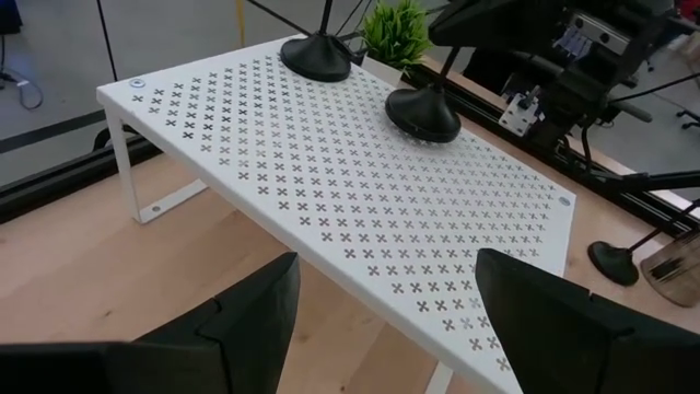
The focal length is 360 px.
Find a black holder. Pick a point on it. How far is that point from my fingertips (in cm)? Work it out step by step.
Where the fingertips would meet: pixel (385, 262), depth ≈ 11.0 cm
Black holder: pixel (314, 55), depth ≈ 32.0 cm
Ahead = object depth − fingertip depth = 32.0 − 11.0 = 21.0 cm
Right of the fingertips ≈ -4.5 cm
Down from the fingertips ≈ -15.1 cm
Total distance = √(ahead² + right² + down²) = √(21.0² + (-4.5)² + (-15.1)²) = 26.3 cm
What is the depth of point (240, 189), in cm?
20.7
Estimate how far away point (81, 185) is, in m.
0.330
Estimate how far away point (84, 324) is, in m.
0.257
